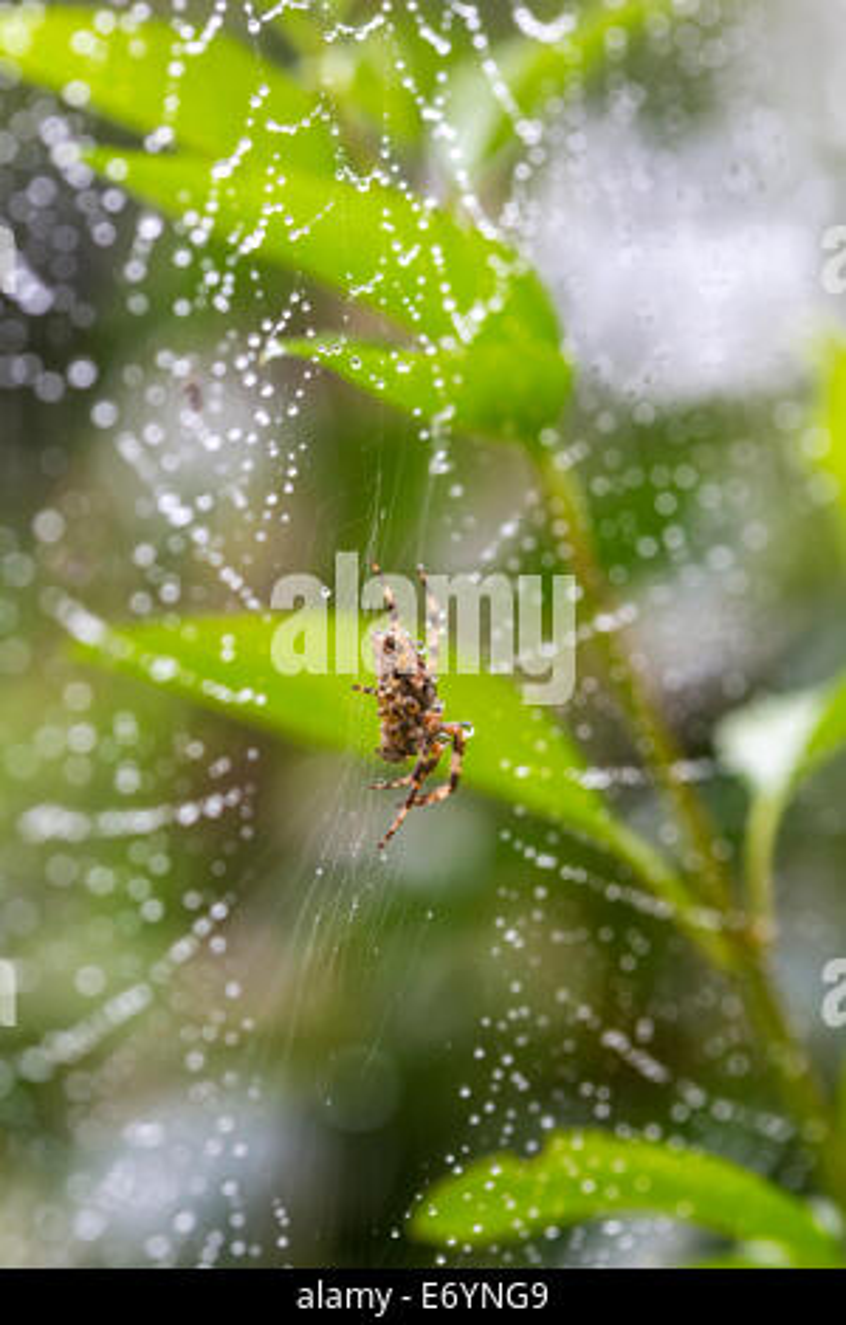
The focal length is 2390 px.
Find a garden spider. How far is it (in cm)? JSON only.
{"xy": [413, 709], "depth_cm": 23.2}
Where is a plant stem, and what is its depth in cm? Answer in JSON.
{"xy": [635, 683], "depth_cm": 28.6}
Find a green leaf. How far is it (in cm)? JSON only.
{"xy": [348, 725], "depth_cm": 24.5}
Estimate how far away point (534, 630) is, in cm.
31.0
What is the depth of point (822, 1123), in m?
0.29
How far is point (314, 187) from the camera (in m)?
0.22
